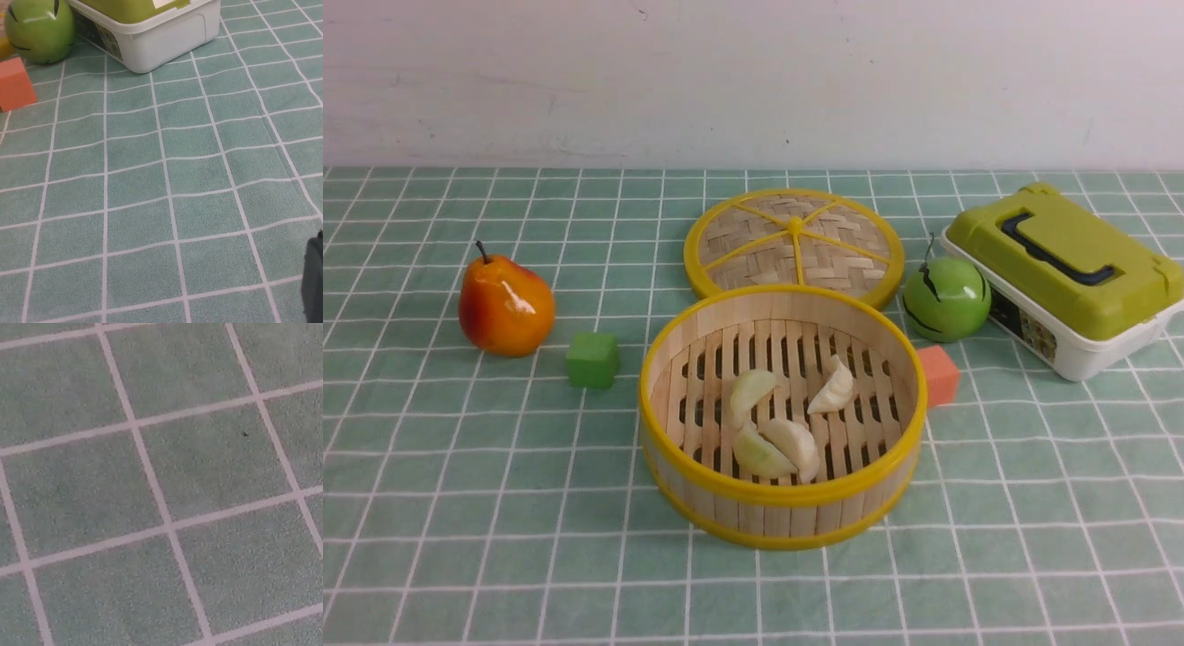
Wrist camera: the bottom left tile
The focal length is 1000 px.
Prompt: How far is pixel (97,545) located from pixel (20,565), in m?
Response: Between pixel (97,545) and pixel (20,565), the distance is 0.026 m.

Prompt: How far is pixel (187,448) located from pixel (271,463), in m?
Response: Between pixel (187,448) and pixel (271,463), the distance is 0.031 m.

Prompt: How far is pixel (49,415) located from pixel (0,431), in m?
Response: Between pixel (49,415) and pixel (0,431), the distance is 0.018 m.

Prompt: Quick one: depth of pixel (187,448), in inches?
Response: Seen from the camera, pixel (187,448) lies at a depth of 13.9 in.

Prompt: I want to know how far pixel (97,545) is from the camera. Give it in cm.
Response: The distance from the camera to pixel (97,545) is 33.3 cm.

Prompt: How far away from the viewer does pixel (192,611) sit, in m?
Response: Seen from the camera, pixel (192,611) lies at a depth of 0.329 m.

